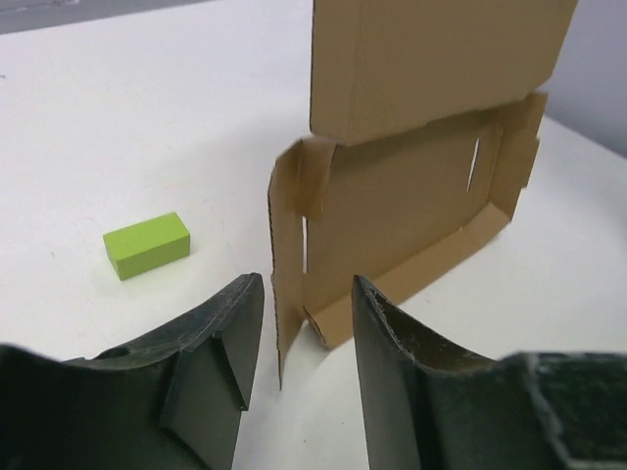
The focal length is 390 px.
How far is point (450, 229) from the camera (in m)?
0.35
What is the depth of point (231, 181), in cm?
34.5
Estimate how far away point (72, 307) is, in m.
0.24
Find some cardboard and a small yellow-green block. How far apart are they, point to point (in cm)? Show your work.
Cardboard: pixel (409, 175), depth ≈ 26.9 cm
Small yellow-green block: pixel (147, 245), depth ≈ 25.3 cm
Gap across the image ≈ 18.4 cm
Depth gap = 26.9 - 25.3 = 1.6 cm
Total distance = sqrt(gap across the image^2 + depth gap^2) = sqrt(18.4^2 + 1.6^2) = 18.5 cm
